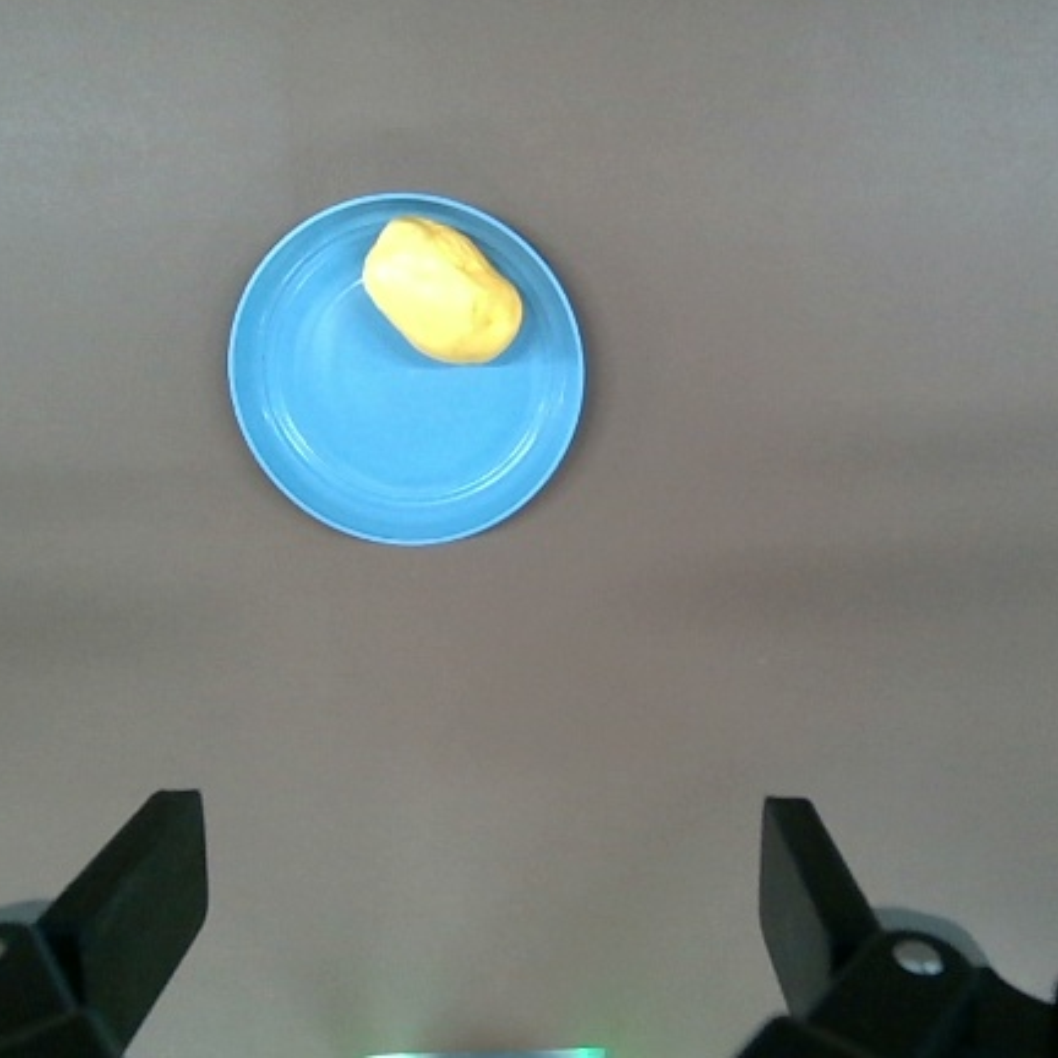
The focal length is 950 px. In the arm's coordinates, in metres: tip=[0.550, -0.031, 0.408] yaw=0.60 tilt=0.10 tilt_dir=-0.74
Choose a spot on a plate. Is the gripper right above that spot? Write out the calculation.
Plate: pixel (405, 407)
Going straight down, the gripper lands at: (512, 428)
Error right in the picture ≈ -0.062 m
Error up in the picture ≈ 0.012 m
Picture right, in the arm's axes = (cos(yaw), sin(yaw)) = (cos(0.60), sin(0.60)) = (0.825, 0.565)
Picture up, in the arm's axes = (-sin(yaw), cos(yaw)) = (-0.565, 0.825)
Move = error right × picture right + error up × picture up = -0.062 × (0.825, 0.565) + 0.012 × (-0.565, 0.825) = (-0.058, -0.025) m
Goal = tip + move = (0.550, -0.031) + (-0.058, -0.025) = (0.492, -0.056) m
Length of the move = √((-0.058)² + (-0.025)²) = 0.063 m
Lined up (within 0.02 m)? 0.063 ≥ 0.02, so no
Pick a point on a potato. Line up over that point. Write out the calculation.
Potato: pixel (442, 287)
Going straight down, the gripper lands at: (512, 428)
Error right in the picture ≈ -0.035 m
Error up in the picture ≈ 0.082 m
Picture right, in the arm's axes = (cos(yaw), sin(yaw)) = (cos(0.60), sin(0.60)) = (0.825, 0.565)
Picture up, in the arm's axes = (-sin(yaw), cos(yaw)) = (-0.565, 0.825)
Move = error right × picture right + error up × picture up = -0.035 × (0.825, 0.565) + 0.082 × (-0.565, 0.825) = (-0.075, 0.048) m
Goal = tip + move = (0.550, -0.031) + (-0.075, 0.048) = (0.475, 0.017) m
Length of the move = √((-0.075)² + 0.048²) = 0.089 m
Lined up already (within 0.02 m)? 0.089 ≥ 0.02, so no
